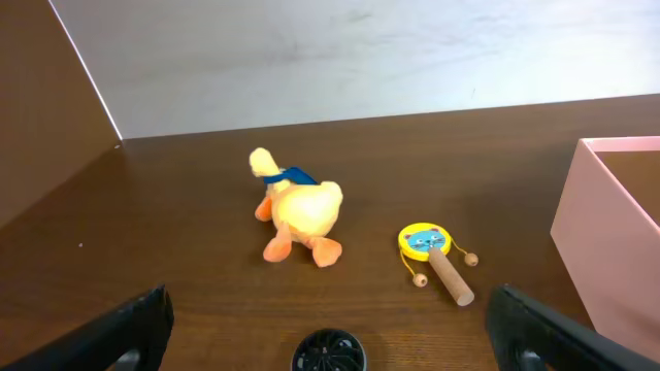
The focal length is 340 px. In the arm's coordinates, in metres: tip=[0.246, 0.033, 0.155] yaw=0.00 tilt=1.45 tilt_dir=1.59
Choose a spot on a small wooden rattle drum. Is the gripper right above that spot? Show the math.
Small wooden rattle drum: pixel (425, 238)
Where the gripper would land: below the image
Error right in the image ≈ 0.073 m
Error up in the image ≈ 0.186 m
Image right, in the arm's axes = (cos(yaw), sin(yaw)) = (cos(0.00), sin(0.00)) = (1.000, 0.000)
Image up, in the arm's axes = (-sin(yaw), cos(yaw)) = (0.000, 1.000)
Move = error right * image right + error up * image up = 0.073 * (1.000, 0.000) + 0.186 * (0.000, 1.000) = (0.073, 0.186) m
Goal = tip + move = (0.246, 0.033) + (0.073, 0.186) = (0.319, 0.219) m
Distance to move = sqrt(0.073^2 + 0.186^2) = 0.200 m
Lined up (within 0.02 m)? 0.200 >= 0.02, so no
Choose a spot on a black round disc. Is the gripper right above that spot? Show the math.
Black round disc: pixel (328, 351)
Where the gripper would land: below the image
Error right in the image ≈ -0.021 m
Error up in the image ≈ 0.071 m
Image right, in the arm's axes = (cos(yaw), sin(yaw)) = (cos(0.00), sin(0.00)) = (1.000, 0.000)
Image up, in the arm's axes = (-sin(yaw), cos(yaw)) = (0.000, 1.000)
Move = error right * image right + error up * image up = -0.021 * (1.000, 0.000) + 0.071 * (0.000, 1.000) = (-0.021, 0.071) m
Goal = tip + move = (0.246, 0.033) + (-0.021, 0.071) = (0.225, 0.104) m
Distance to move = sqrt((-0.021)^2 + 0.071^2) = 0.074 m
Lined up (within 0.02 m)? 0.074 >= 0.02, so no
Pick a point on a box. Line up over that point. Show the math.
Box: pixel (605, 230)
Where the gripper would land: below the image
Error right in the image ≈ 0.174 m
Error up in the image ≈ 0.108 m
Image right, in the arm's axes = (cos(yaw), sin(yaw)) = (cos(0.00), sin(0.00)) = (1.000, 0.000)
Image up, in the arm's axes = (-sin(yaw), cos(yaw)) = (0.000, 1.000)
Move = error right * image right + error up * image up = 0.174 * (1.000, 0.000) + 0.108 * (0.000, 1.000) = (0.174, 0.108) m
Goal = tip + move = (0.246, 0.033) + (0.174, 0.108) = (0.420, 0.141) m
Distance to move = sqrt(0.174^2 + 0.108^2) = 0.205 m
Already lined up (within 0.02 m)? 0.205 >= 0.02, so no
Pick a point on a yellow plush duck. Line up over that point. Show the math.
Yellow plush duck: pixel (301, 202)
Where the gripper would land: below the image
Error right in the image ≈ -0.045 m
Error up in the image ≈ 0.212 m
Image right, in the arm's axes = (cos(yaw), sin(yaw)) = (cos(0.00), sin(0.00)) = (1.000, 0.000)
Image up, in the arm's axes = (-sin(yaw), cos(yaw)) = (0.000, 1.000)
Move = error right * image right + error up * image up = -0.045 * (1.000, 0.000) + 0.212 * (0.000, 1.000) = (-0.045, 0.212) m
Goal = tip + move = (0.246, 0.033) + (-0.045, 0.212) = (0.201, 0.245) m
Distance to move = sqrt((-0.045)^2 + 0.212^2) = 0.217 m
Already lined up (within 0.02 m)? 0.217 >= 0.02, so no
